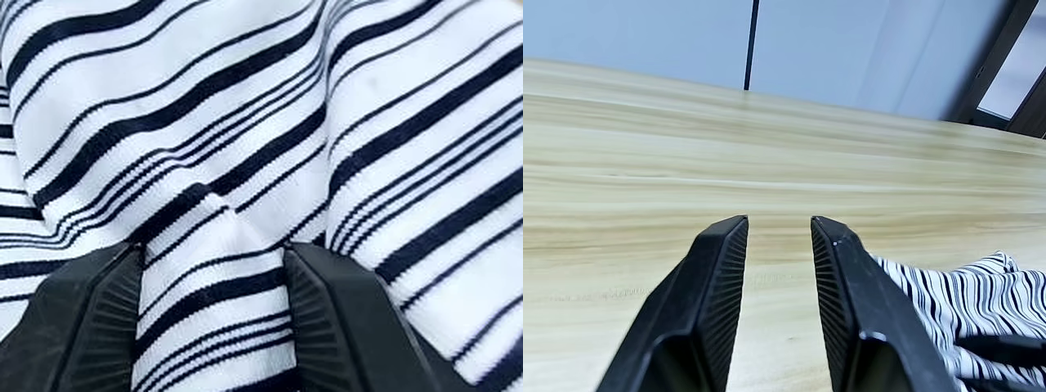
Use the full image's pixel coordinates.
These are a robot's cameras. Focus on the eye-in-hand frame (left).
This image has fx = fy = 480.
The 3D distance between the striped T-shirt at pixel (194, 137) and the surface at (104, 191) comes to 2.4 centimeters.
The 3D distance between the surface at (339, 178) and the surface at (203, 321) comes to 4.2 centimeters.
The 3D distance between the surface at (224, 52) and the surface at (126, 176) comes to 4.3 centimeters.
